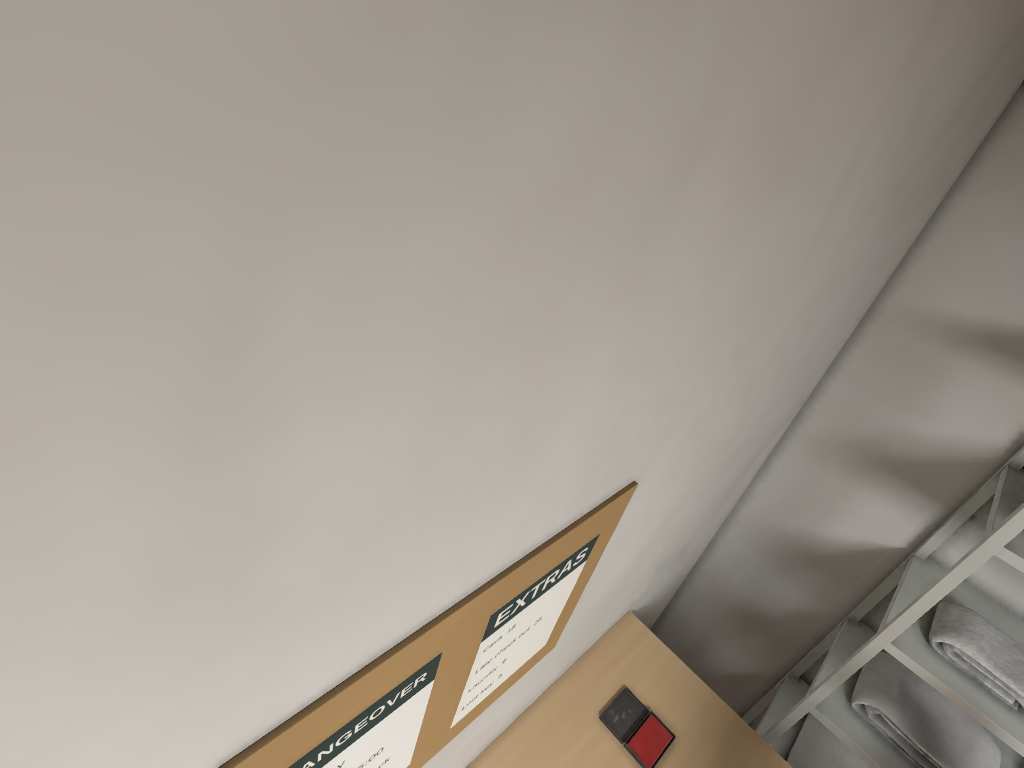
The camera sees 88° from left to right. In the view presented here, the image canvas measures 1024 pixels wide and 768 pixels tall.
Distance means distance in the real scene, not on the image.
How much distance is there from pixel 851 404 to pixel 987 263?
1.524 feet

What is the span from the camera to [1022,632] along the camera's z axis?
1335mm

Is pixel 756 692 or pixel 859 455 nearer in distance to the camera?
pixel 859 455

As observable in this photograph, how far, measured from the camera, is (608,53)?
0.264 meters

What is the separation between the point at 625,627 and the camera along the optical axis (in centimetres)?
143.6

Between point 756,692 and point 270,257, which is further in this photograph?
point 756,692

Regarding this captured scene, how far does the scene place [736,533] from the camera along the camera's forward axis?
1907 millimetres

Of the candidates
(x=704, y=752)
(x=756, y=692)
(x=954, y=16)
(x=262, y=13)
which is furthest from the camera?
(x=756, y=692)

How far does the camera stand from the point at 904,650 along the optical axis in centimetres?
120.7

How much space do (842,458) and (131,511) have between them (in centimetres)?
178.9

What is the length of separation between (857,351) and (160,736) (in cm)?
168.1

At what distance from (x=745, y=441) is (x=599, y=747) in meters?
0.761

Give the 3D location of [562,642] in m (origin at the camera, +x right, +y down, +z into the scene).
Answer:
(0.101, 0.516, 1.063)

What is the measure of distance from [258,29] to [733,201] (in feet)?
1.337

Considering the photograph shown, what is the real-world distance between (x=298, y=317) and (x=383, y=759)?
63.0 centimetres

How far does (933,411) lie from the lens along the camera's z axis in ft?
4.584

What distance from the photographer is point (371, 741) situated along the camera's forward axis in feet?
1.865

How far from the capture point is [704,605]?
209.3cm

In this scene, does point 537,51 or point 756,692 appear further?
point 756,692

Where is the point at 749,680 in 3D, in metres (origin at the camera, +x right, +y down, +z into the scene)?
(0.908, 1.133, 2.036)

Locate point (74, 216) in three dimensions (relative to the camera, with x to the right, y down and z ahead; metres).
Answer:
(-0.127, -0.049, 0.155)

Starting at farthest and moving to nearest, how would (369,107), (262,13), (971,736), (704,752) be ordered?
1. (971,736)
2. (704,752)
3. (369,107)
4. (262,13)

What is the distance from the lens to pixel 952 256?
1.288 metres
